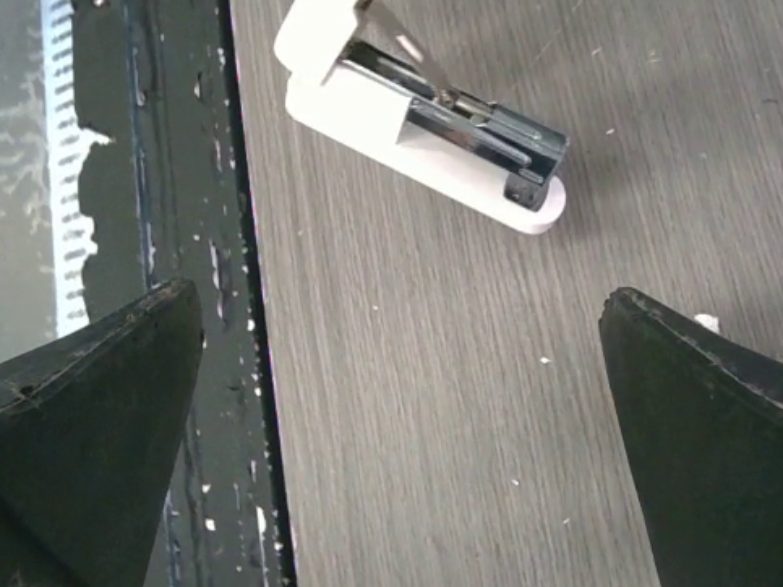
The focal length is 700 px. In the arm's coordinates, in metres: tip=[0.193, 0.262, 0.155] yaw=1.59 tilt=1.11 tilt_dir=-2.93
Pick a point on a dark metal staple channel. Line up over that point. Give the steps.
Dark metal staple channel: pixel (470, 119)
Going straight down, the gripper lands at: (533, 328)
Error right in the picture ≈ -0.005 m
Error up in the picture ≈ 0.065 m
Picture right, in the arm's axes = (cos(yaw), sin(yaw)) = (cos(1.59), sin(1.59)) = (-0.019, 1.000)
Picture up, in the arm's axes = (-sin(yaw), cos(yaw)) = (-1.000, -0.019)
Move = error right × picture right + error up × picture up = -0.005 × (-0.019, 1.000) + 0.065 × (-1.000, -0.019) = (-0.065, -0.006) m
New position = tip + move = (0.193, 0.262) + (-0.065, -0.006) = (0.128, 0.256) m
Length of the move = √((-0.065)² + (-0.006)²) = 0.065 m
Lined up already (within 0.02 m)? 0.065 ≥ 0.02, so no
